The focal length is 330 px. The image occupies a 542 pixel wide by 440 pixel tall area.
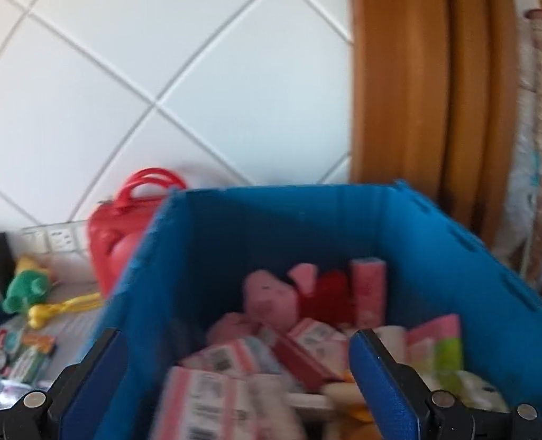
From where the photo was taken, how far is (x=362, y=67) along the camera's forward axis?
1.963ft

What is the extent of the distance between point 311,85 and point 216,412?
26.66 inches

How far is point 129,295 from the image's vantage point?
0.255 metres

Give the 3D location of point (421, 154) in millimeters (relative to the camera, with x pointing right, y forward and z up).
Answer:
(332, 657, 147)

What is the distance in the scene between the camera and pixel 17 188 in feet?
2.083

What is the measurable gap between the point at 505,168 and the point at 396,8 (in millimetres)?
496

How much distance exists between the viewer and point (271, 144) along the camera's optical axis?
740mm

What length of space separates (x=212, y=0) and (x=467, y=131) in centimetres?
63.8

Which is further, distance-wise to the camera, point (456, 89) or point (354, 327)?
point (456, 89)

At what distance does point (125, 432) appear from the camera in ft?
0.611

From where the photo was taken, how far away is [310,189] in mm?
545

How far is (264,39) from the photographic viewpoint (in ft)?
2.105

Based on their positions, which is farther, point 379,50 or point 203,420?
point 379,50

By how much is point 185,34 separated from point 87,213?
1.572ft

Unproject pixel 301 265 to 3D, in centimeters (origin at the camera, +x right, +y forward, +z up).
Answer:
(5.2, 54.3, -7.6)

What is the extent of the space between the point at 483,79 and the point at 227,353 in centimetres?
78.6

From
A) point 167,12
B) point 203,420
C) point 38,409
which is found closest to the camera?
point 38,409

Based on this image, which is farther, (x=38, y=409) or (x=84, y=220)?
(x=84, y=220)

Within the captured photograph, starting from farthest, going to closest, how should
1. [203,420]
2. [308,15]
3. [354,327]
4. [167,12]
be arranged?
[308,15] → [167,12] → [354,327] → [203,420]

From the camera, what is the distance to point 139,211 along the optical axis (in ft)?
1.996

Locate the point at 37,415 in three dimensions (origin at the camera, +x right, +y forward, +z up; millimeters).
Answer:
(-58, 56, -49)

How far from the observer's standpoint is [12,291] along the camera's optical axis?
1.895 feet

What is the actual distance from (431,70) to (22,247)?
1.078 m
